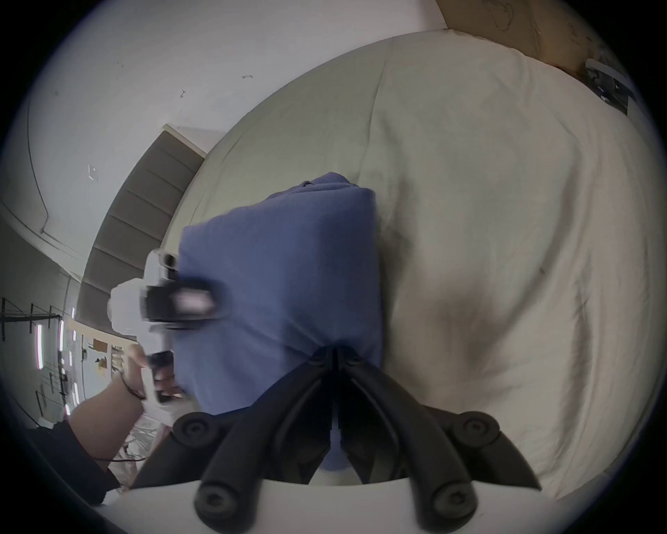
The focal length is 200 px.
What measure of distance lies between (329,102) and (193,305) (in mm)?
363

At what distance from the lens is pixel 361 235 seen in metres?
0.113

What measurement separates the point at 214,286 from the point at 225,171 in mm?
401

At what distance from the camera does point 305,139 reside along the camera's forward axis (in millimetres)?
242

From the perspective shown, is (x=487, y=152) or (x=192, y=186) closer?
(x=487, y=152)

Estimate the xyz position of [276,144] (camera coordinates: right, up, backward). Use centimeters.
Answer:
(-10.1, 21.6, -29.4)

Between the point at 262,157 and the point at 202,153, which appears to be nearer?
the point at 262,157

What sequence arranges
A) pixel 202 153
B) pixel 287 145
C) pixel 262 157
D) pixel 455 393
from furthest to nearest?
pixel 202 153 → pixel 262 157 → pixel 287 145 → pixel 455 393

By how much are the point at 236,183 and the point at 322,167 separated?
0.694ft

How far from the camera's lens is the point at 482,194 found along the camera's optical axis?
0.333ft

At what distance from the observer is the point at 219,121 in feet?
2.611

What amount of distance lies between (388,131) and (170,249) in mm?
694

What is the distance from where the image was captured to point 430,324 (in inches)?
3.81

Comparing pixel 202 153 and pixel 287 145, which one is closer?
pixel 287 145

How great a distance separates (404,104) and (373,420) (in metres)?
0.285

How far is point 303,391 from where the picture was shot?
0.220 feet

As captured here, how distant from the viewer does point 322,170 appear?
0.191 meters

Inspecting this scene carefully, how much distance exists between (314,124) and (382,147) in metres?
0.156

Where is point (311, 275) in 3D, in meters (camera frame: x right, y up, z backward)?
(-0.012, -0.004, -0.111)

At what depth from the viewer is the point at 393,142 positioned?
0.510ft

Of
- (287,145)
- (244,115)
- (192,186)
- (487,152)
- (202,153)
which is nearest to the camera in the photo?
(487,152)

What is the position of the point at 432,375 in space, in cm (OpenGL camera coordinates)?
(5.3, -5.7, -8.6)

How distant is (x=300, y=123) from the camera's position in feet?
0.927
